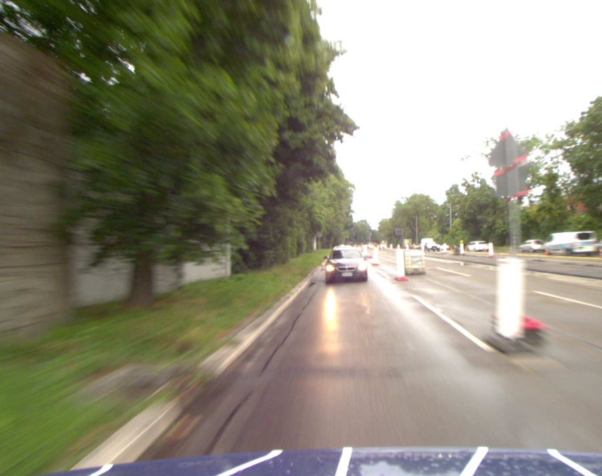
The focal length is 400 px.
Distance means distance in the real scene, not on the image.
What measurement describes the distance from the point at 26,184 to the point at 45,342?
7.27 ft

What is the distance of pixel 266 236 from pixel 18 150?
43.9ft

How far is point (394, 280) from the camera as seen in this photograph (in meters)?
17.8

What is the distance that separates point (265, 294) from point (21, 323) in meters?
5.62

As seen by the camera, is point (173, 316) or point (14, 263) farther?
point (173, 316)

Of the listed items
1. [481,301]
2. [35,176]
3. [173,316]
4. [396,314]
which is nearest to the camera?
[35,176]

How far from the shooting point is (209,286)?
13.7 metres

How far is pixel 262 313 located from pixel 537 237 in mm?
49465

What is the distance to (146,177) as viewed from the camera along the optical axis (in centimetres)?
666

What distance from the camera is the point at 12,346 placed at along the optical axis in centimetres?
567

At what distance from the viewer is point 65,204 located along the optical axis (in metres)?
6.76

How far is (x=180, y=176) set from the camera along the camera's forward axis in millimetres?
7189

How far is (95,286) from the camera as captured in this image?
447 inches

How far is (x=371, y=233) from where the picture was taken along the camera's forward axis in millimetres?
43880

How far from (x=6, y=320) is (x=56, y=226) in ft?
4.91

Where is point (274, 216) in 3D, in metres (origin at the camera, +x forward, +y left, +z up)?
(18.79, 1.04, 0.96)

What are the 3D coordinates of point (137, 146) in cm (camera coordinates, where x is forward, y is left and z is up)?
(781, 290, 166)

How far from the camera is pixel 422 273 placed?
61.7ft

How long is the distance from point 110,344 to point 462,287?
38.6ft

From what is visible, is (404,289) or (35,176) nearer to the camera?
(35,176)

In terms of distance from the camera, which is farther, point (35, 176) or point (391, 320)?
point (391, 320)

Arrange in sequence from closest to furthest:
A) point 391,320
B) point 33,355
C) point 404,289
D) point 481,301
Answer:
point 33,355
point 391,320
point 481,301
point 404,289

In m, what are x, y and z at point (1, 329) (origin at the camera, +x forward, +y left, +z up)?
(5.51, 3.68, -1.15)
